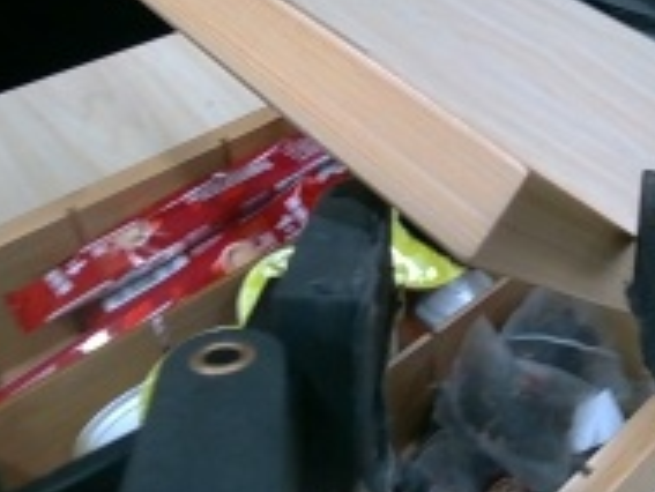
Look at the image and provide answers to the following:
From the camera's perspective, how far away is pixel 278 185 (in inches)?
12.47

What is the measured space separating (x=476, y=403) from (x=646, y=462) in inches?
2.27

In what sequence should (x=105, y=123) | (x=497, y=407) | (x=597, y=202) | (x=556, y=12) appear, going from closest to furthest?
1. (x=497, y=407)
2. (x=597, y=202)
3. (x=105, y=123)
4. (x=556, y=12)

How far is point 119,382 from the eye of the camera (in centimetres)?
28.5

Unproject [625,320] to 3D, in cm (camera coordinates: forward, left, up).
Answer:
(27.8, -11.4, -2.9)

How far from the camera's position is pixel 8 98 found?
50.1 cm

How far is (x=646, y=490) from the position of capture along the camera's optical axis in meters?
0.28

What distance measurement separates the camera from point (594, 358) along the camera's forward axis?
0.874ft

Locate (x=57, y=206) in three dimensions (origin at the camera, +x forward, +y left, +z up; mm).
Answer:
(321, 106, 17)

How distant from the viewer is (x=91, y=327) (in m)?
0.30

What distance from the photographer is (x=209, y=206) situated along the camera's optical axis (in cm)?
31.1

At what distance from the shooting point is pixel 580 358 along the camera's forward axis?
10.49 inches

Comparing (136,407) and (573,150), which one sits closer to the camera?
(136,407)

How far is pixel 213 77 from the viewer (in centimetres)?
51.0

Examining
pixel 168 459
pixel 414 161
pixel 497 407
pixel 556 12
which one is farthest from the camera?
pixel 556 12

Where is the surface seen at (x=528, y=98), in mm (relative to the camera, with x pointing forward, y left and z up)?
(482, -134, 98)

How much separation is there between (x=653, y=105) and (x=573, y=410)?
295 mm

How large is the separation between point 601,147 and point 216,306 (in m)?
0.27

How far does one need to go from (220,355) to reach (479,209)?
2.8cm

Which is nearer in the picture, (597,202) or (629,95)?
(597,202)

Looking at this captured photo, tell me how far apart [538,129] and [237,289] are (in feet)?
0.82

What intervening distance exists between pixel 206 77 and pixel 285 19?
0.43 m

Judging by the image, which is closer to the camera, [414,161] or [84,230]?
[414,161]
